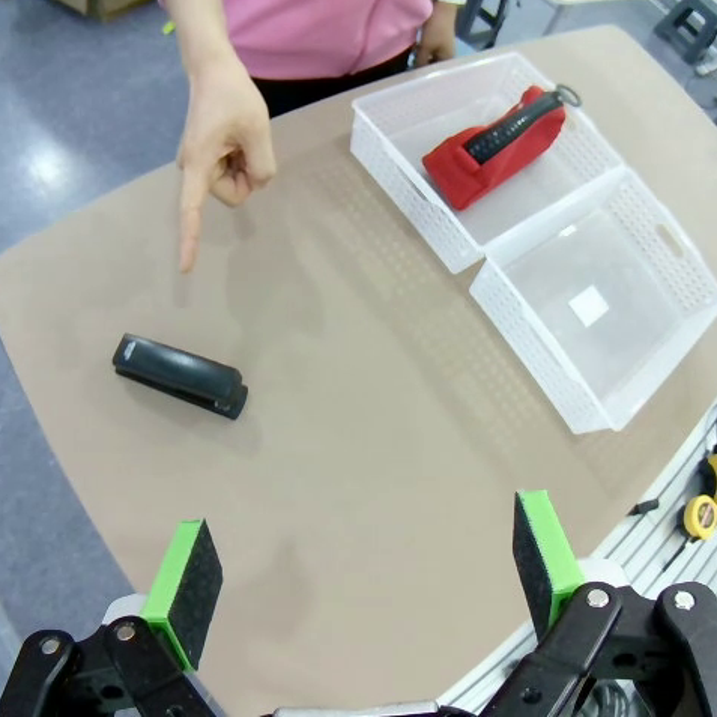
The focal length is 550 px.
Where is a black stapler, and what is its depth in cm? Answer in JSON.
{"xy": [211, 385], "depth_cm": 43.2}
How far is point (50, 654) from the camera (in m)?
0.086
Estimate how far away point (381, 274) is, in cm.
55.3
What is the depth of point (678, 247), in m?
0.572
